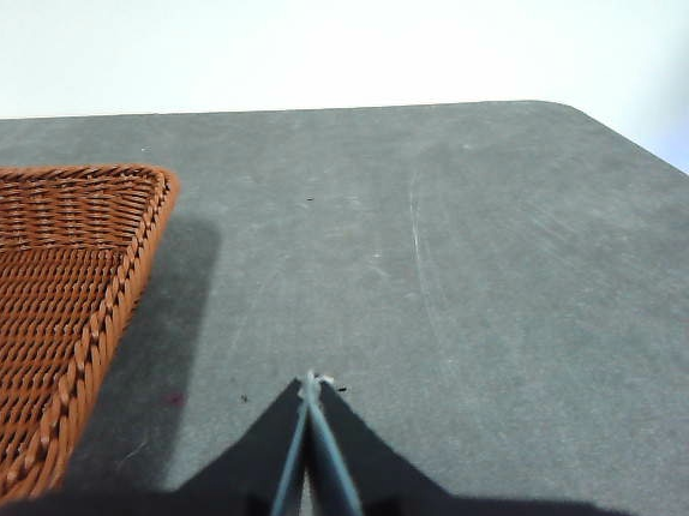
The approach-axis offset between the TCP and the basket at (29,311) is nineteen centimetres.
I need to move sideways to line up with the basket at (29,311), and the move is eighteen centimetres left.
